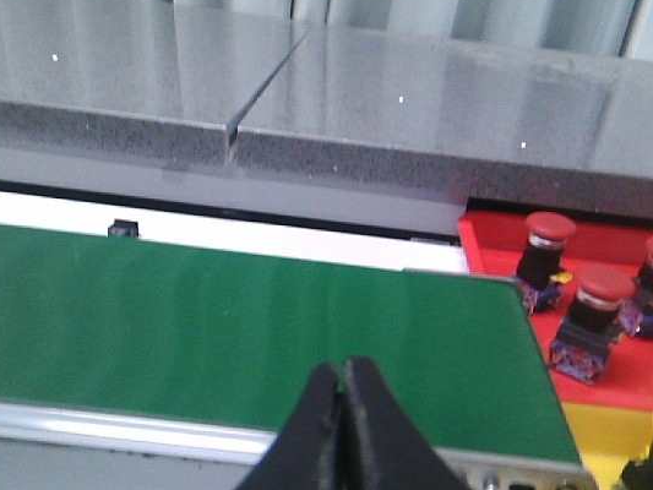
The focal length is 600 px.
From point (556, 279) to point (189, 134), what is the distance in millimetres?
329

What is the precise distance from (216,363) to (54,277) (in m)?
0.120

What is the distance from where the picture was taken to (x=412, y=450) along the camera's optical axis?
0.080 meters

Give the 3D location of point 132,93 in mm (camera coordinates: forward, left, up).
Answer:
(587, 186, 146)

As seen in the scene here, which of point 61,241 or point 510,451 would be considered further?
point 61,241

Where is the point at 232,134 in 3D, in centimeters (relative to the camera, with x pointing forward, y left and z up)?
(53.7, 8.4, 9.8)

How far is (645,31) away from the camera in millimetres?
1012

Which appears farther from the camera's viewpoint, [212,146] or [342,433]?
[212,146]

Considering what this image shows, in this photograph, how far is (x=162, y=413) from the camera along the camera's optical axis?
0.268 meters

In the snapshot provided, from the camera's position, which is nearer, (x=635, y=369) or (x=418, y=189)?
(x=635, y=369)

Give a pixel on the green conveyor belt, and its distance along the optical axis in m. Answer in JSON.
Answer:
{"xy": [230, 325], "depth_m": 0.327}

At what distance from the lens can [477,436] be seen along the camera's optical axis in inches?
10.75

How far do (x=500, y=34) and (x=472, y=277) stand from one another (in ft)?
2.711

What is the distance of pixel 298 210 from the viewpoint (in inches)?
22.97

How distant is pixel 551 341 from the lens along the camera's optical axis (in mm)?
448

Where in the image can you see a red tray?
[635, 386]

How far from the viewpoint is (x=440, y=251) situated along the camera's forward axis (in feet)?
1.846

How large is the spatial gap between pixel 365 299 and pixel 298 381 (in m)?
0.083

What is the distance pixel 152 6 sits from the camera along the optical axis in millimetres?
1028
